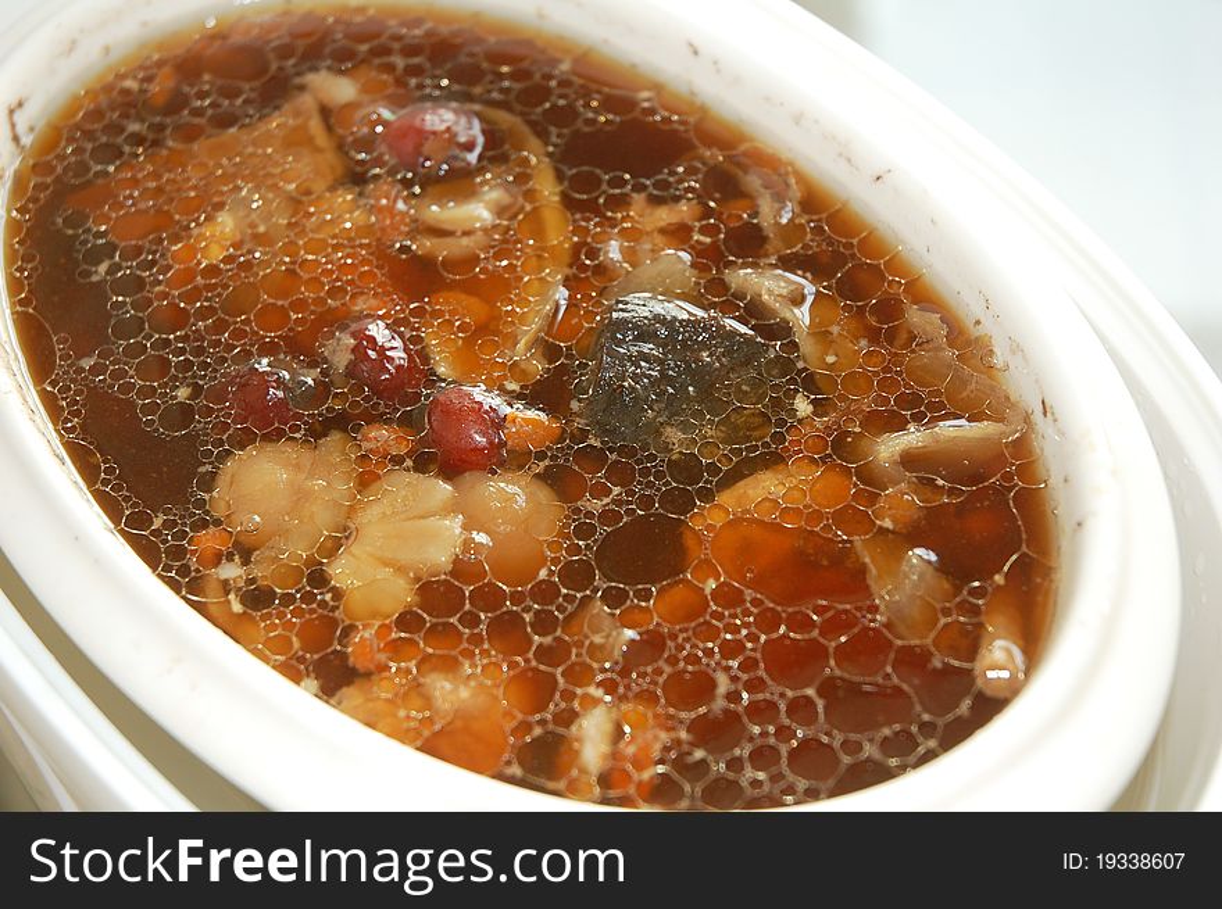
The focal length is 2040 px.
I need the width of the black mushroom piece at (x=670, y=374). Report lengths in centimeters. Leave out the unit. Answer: 2.8
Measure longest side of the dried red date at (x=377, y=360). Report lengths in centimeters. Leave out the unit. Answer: 1.8
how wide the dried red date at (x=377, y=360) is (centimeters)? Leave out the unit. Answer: 1.2
